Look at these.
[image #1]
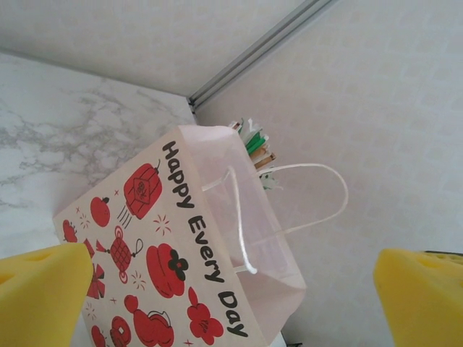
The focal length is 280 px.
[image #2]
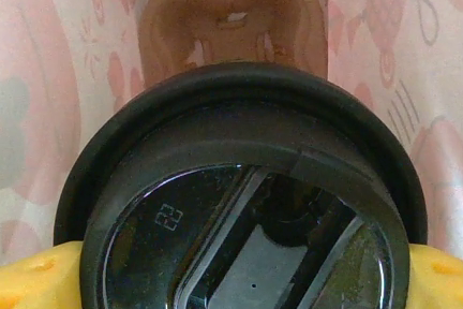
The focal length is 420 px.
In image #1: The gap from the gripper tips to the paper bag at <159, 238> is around 205 millimetres.
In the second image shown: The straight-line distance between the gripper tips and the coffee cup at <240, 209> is 21 millimetres.
